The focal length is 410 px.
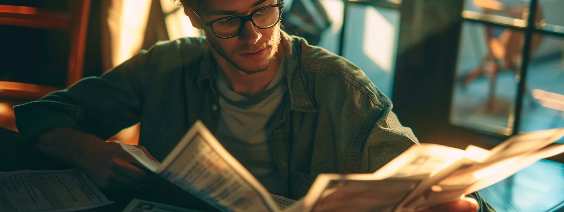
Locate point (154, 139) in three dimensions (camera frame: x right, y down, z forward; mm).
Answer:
(-351, 93, 1125)

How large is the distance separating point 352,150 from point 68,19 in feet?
4.08

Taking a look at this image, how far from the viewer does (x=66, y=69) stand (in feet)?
7.86

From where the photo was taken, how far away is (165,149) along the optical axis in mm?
1121

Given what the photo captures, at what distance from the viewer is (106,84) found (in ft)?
3.61

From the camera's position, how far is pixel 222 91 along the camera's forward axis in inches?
44.1

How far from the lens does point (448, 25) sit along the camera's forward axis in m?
1.60

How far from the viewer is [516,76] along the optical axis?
5.24 ft

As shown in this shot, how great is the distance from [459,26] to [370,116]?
944mm

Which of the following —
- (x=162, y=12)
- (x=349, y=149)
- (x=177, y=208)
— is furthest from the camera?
(x=162, y=12)

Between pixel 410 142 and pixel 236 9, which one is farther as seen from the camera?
pixel 236 9

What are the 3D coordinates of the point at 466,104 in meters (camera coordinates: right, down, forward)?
(1.41, -0.01, 3.13)

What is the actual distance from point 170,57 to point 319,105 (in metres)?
0.45

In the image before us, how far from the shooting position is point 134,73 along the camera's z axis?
1.13 metres

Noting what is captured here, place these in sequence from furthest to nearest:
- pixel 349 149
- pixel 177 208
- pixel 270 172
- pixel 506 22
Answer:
pixel 506 22 > pixel 270 172 > pixel 349 149 > pixel 177 208

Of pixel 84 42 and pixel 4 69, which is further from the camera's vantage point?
pixel 4 69

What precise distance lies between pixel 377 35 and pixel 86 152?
4.60ft

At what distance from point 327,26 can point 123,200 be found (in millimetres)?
1441

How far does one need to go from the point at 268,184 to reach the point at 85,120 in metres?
0.50

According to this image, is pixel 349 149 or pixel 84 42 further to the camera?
pixel 84 42

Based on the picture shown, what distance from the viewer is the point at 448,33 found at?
5.30 ft

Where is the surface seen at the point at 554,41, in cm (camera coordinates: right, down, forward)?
(284, -67, 425)

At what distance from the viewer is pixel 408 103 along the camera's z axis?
1719 millimetres
